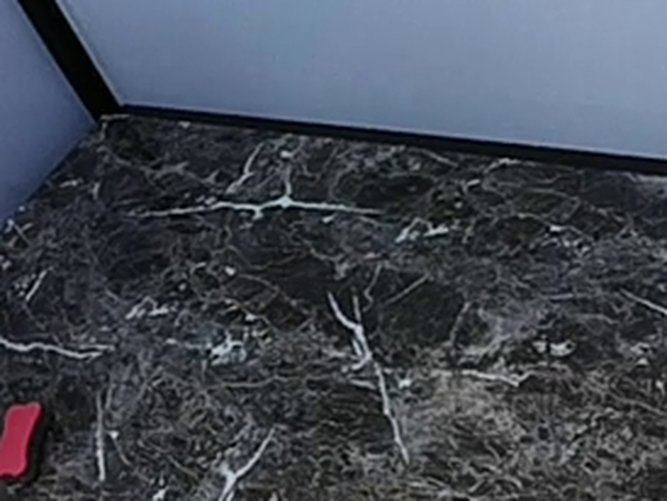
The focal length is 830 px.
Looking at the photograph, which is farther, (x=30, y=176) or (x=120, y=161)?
(x=30, y=176)

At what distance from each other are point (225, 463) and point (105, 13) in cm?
55.7

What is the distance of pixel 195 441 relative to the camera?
0.606m

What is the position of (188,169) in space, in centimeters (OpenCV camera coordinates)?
(-14.9, -8.2, 84.8)

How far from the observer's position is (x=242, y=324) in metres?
0.670

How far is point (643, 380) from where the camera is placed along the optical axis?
1.645ft

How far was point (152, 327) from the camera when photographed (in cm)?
70.5

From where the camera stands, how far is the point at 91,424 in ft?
2.146

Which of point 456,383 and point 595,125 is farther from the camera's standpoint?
point 595,125

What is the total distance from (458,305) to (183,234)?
29.6 centimetres

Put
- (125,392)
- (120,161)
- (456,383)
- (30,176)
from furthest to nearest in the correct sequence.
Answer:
(30,176) → (120,161) → (125,392) → (456,383)

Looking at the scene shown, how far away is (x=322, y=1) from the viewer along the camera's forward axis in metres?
0.703

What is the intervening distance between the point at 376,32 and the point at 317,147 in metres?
0.137

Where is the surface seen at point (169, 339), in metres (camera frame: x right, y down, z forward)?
(-0.137, 0.075, 0.689)

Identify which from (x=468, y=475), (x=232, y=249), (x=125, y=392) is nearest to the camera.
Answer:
(x=468, y=475)

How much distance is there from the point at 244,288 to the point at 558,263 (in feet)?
0.857

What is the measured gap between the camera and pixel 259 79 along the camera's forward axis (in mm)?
838

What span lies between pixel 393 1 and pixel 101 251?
376 mm

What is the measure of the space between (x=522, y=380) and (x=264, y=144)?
0.398 meters

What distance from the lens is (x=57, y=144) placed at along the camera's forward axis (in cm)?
101.6

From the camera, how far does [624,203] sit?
60.4 cm

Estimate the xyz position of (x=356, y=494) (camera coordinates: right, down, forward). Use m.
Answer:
(0.013, 0.159, 0.527)
